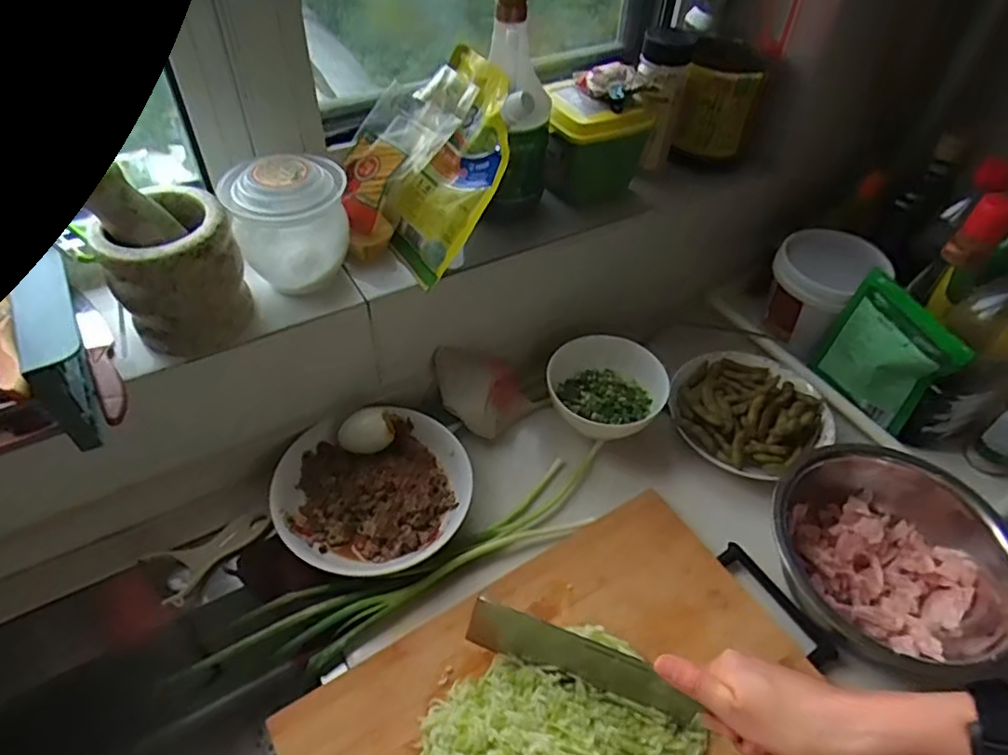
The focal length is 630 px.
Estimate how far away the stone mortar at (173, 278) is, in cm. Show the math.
Opposite edges: (141, 190), (219, 349)
Real size ~ 14.9 cm
Size in the image = sqrt((219 - 141)**2 + (349 - 190)**2) = 177 px
Depth = focal length * real size / size in the image = 630 * 14.9 / 177 = 53.0 cm
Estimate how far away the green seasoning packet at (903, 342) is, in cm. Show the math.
Opposite edges: (864, 278), (965, 367)
Real size ~ 14.7 cm
Size in the image = sqrt((965 - 864)**2 + (367 - 278)**2) = 135 px
Depth = focal length * real size / size in the image = 630 * 14.7 / 135 = 68.6 cm
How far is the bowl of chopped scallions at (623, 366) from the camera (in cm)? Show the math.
Opposite edges: (546, 387), (669, 387)
Real size ~ 13.7 cm
Size in the image = 669 - 546 = 123 px
Depth = focal length * real size / size in the image = 630 * 13.7 / 123 = 70.2 cm
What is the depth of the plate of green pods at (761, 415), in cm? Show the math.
Opposite edges: (669, 415), (832, 415)
Real size ~ 18.5 cm
Size in the image = 832 - 669 = 163 px
Depth = focal length * real size / size in the image = 630 * 18.5 / 163 = 71.5 cm
